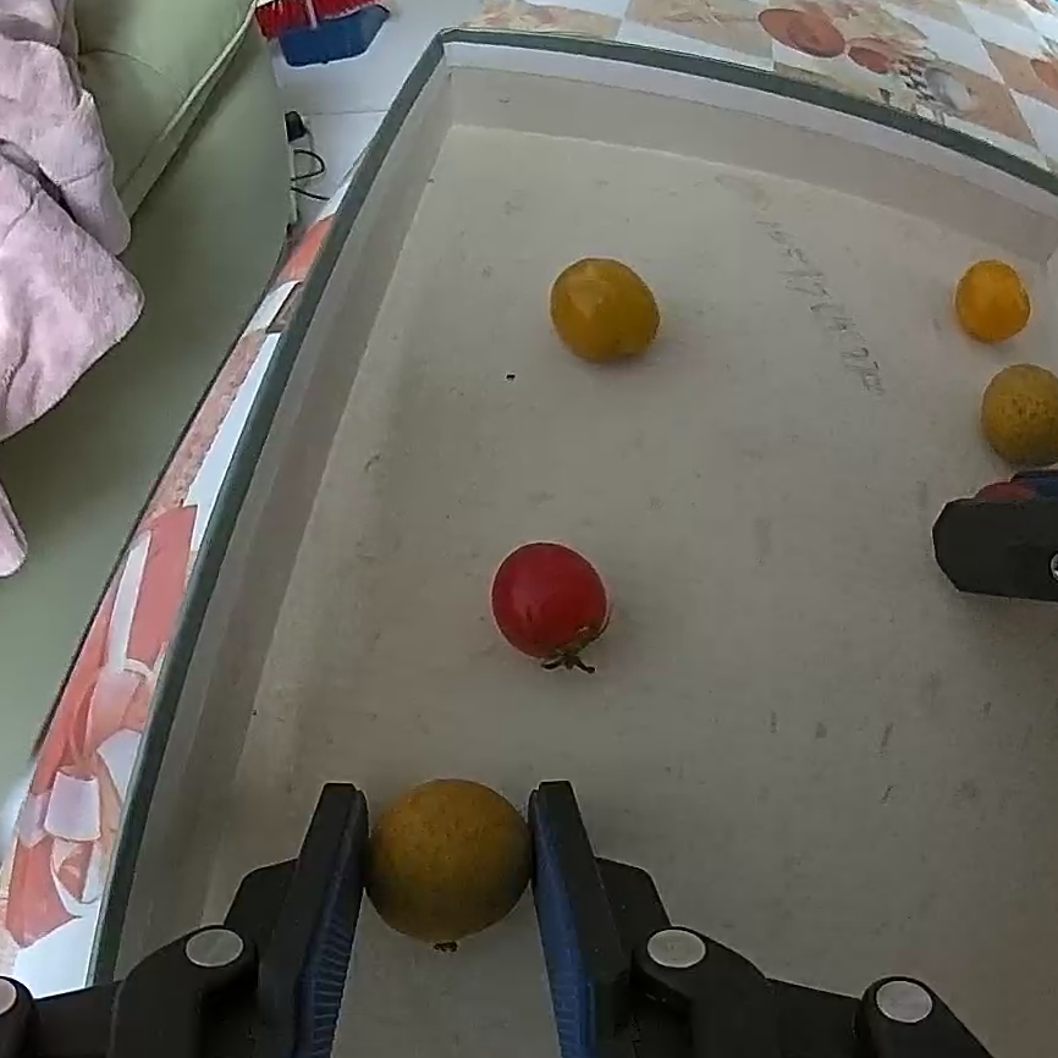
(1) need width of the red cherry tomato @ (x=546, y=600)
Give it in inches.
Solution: 0.8 inches.
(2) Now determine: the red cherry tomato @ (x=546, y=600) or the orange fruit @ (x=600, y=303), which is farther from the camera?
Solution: The orange fruit.
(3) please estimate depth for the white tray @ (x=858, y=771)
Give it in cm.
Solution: 12.7 centimeters.
